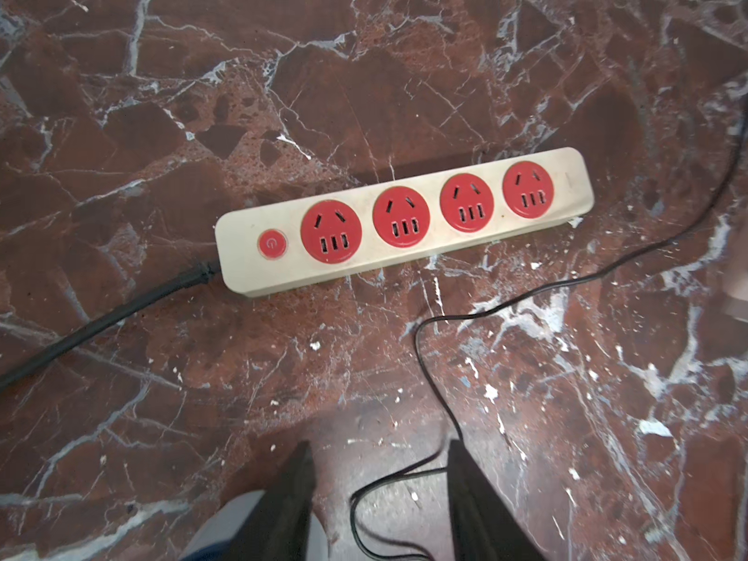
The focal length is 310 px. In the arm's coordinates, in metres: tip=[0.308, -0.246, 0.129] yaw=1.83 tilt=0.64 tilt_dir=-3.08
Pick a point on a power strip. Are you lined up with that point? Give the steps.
Power strip: pixel (291, 244)
Where the gripper would land if lowered straight down: (351, 388)
Error right in the picture ≈ -0.039 m
Error up in the picture ≈ 0.083 m
Picture right, in the arm's axes = (cos(yaw), sin(yaw)) = (cos(1.83), sin(1.83)) = (-0.256, 0.967)
Picture up, in the arm's axes = (-sin(yaw), cos(yaw)) = (-0.967, -0.256)
Move = error right · picture right + error up · picture up = -0.039 · (-0.256, 0.967) + 0.083 · (-0.967, -0.256) = (-0.070, -0.059) m
Target = tip + move = (0.308, -0.246) + (-0.070, -0.059) = (0.238, -0.305) m
Length of the move = √((-0.070)² + (-0.059)²) = 0.092 m
Lined up (within 0.02 m)? 0.092 ≥ 0.02, so no
